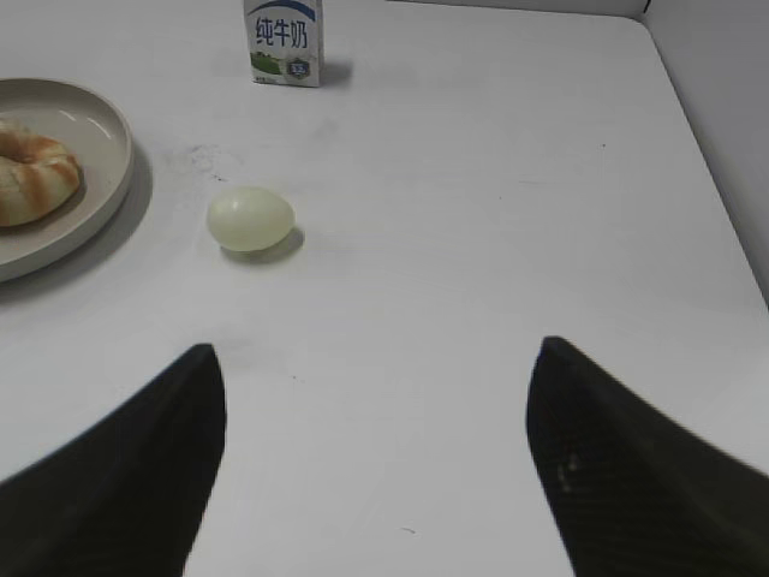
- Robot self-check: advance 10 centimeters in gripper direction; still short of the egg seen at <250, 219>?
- Yes
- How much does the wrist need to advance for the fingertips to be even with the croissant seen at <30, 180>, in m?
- 0.293 meters
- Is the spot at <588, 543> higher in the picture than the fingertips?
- No
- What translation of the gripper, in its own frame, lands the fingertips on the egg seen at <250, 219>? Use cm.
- 7.7 centimeters to the left, then 5.3 centimeters down, then 25.1 centimeters forward
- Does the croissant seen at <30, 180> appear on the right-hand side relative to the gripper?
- No
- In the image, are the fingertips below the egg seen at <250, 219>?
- Yes
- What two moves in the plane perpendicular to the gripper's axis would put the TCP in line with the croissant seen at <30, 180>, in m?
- 0.230 meters to the left, then 0.039 meters down
